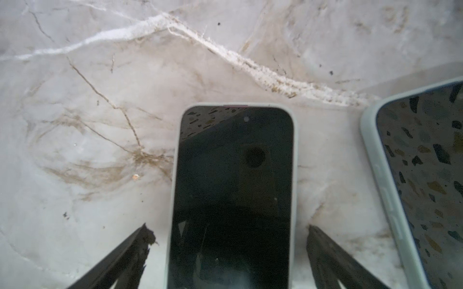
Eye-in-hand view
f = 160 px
Q1. If the centre marker had to be moved to sit on the similar pale case at (386,195), should the marker go right or left?
A1. Right

Q2. If this photo were mirrored side-to-side, on which side of centre would the similar pale case at (386,195) be: left or right?
A2. Left

